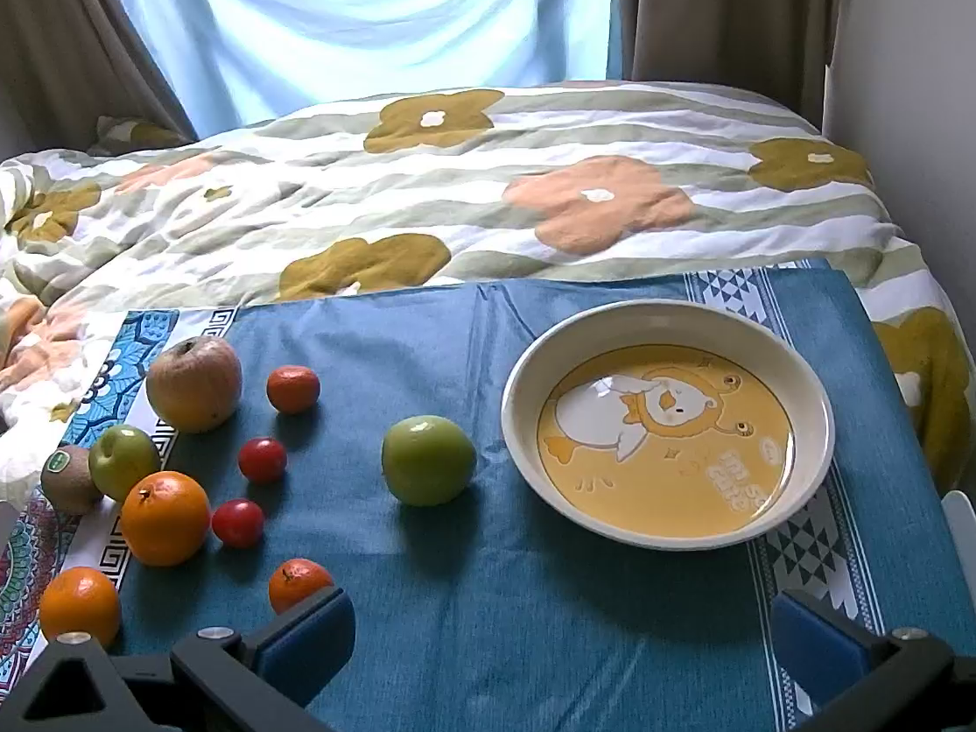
Query: Jaw opening for the green apple at (429, 456)?
1: 2.9 cm 2: 1.6 cm 3: 5.2 cm 4: 0.9 cm
Result: 3
